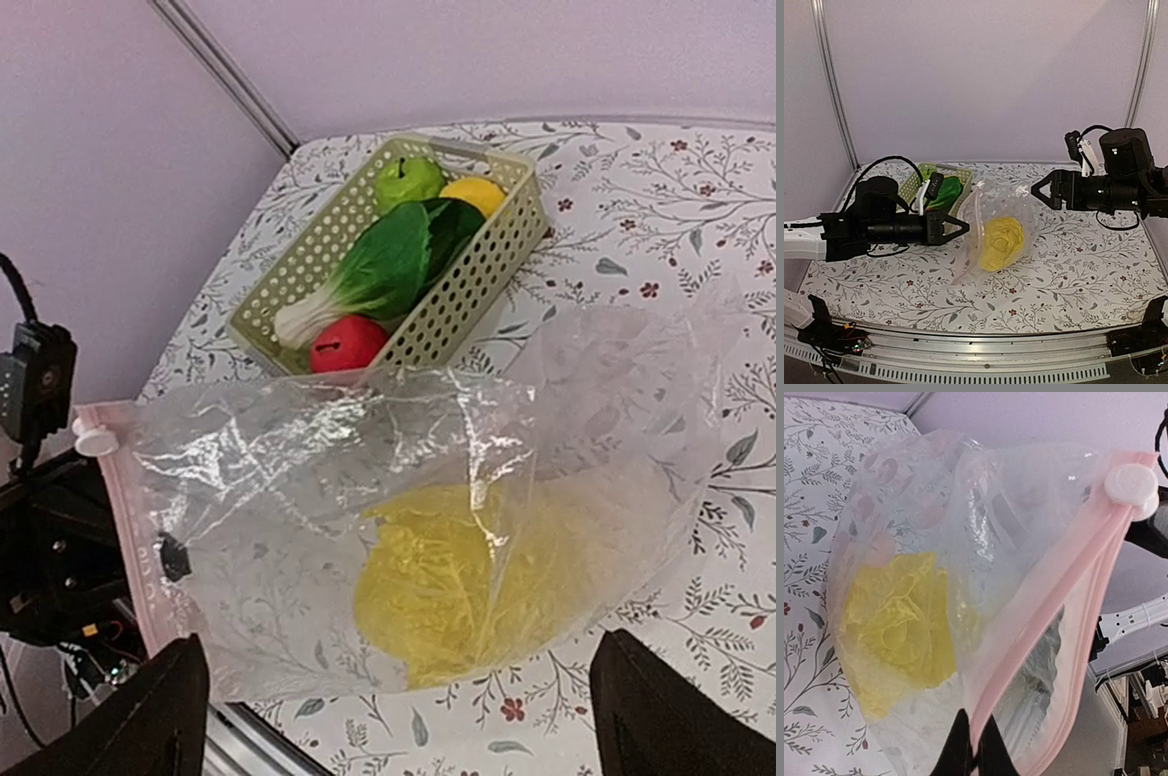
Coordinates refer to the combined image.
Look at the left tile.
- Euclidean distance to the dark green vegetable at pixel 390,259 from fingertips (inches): 14.4
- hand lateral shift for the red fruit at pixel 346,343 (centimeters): left 3.9
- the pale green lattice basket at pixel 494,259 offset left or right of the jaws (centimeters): right 9.0
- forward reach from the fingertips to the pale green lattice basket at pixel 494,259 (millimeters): 414
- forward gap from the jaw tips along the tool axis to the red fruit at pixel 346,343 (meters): 0.380
